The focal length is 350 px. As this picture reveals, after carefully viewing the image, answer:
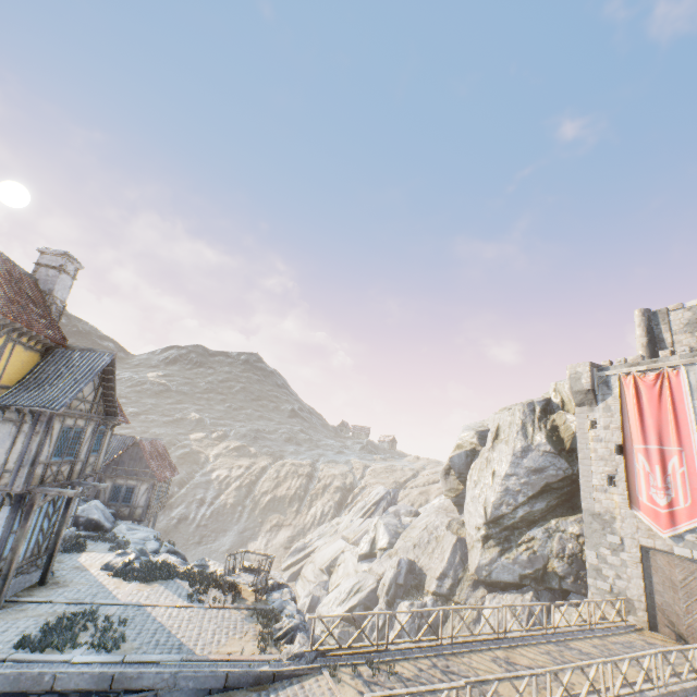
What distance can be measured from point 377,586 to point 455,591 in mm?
7652

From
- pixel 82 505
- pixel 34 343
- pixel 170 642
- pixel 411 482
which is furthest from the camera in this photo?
pixel 411 482

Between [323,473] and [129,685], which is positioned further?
[323,473]

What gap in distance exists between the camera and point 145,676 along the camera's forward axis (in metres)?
10.1

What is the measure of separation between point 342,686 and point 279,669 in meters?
2.06

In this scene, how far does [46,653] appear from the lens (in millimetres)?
10430

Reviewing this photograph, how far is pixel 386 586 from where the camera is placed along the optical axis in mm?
31031

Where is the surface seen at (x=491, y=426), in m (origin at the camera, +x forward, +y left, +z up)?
(35.50, -14.59, -7.93)

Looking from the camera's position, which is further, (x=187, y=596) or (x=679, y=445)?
(x=679, y=445)

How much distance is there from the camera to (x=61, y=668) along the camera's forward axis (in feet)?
32.4

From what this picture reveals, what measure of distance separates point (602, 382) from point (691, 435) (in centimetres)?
530

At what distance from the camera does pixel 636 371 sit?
2122 centimetres

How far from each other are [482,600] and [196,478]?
48978 millimetres

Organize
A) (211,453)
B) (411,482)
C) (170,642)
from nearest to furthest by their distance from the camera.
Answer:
(170,642) < (411,482) < (211,453)

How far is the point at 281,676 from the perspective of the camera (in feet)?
35.9

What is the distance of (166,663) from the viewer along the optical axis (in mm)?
10562

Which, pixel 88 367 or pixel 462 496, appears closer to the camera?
pixel 88 367

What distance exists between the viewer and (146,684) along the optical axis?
33.0 feet

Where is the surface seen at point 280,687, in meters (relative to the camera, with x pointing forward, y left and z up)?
(10.61, 2.07, -10.33)

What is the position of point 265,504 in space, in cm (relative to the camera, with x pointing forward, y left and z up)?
(5609, 1341, -2515)

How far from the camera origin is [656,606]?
59.4 feet

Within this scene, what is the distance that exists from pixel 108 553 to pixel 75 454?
7429mm

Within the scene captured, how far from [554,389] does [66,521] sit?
34349 mm
